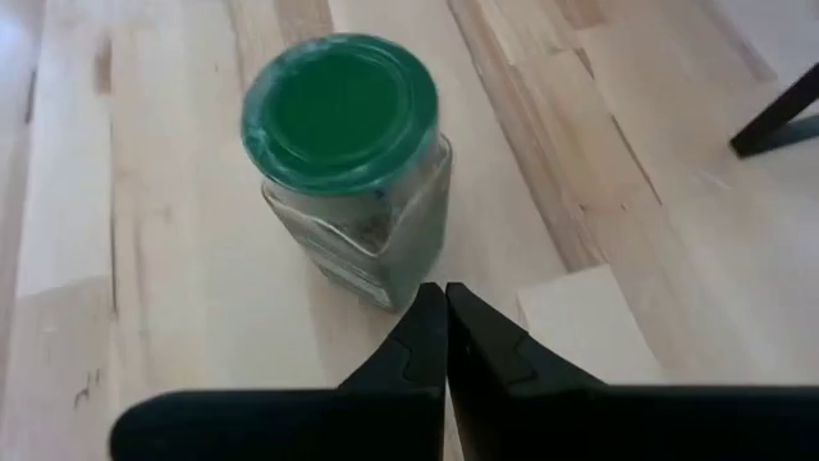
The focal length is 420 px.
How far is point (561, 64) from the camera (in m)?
0.231
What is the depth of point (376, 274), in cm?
13.4
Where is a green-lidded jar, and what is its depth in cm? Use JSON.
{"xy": [348, 147], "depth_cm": 8.7}
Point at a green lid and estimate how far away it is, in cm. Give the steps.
Location: (339, 114)
Endpoints: (243, 115), (437, 115)
Apparent size = 437 - 243 = 194 px
Real size: about 4.2 cm
Depth = focal length * real size / apparent size = 420 * 4.2 / 194 = 9.1 cm
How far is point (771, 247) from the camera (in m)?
0.185
